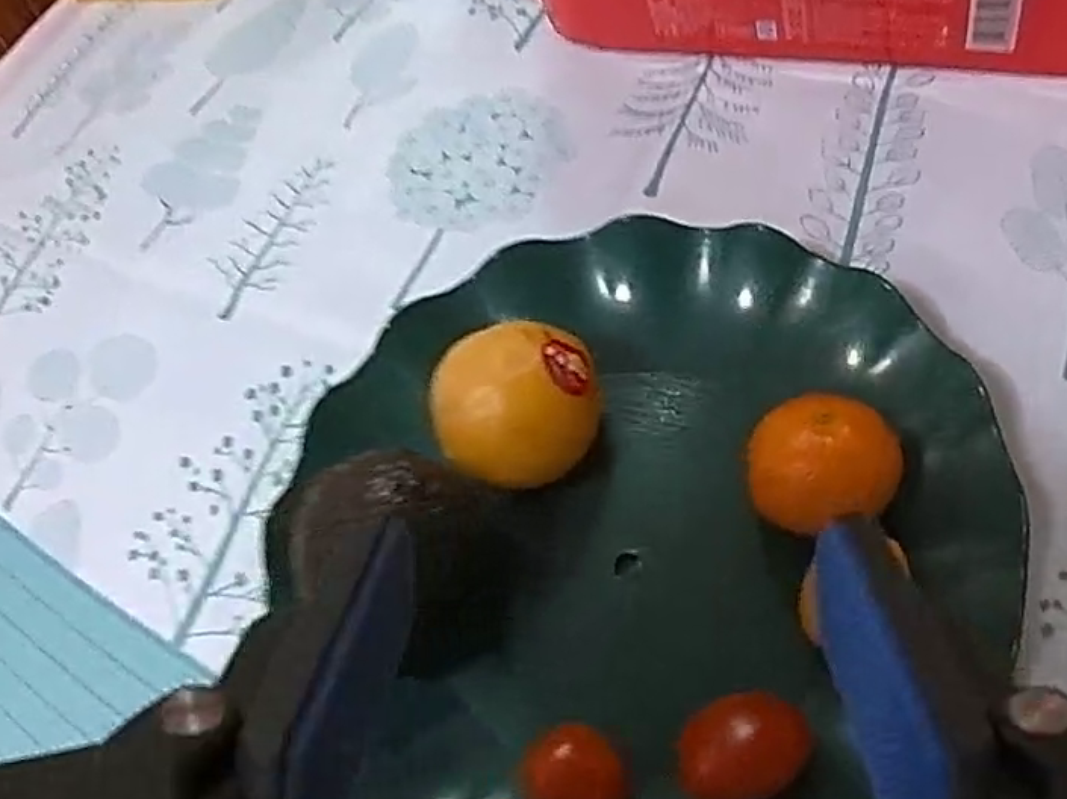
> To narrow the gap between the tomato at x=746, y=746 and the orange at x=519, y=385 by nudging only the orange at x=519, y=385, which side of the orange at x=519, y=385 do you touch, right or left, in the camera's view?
left
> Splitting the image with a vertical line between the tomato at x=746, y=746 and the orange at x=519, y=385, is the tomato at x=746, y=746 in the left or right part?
right
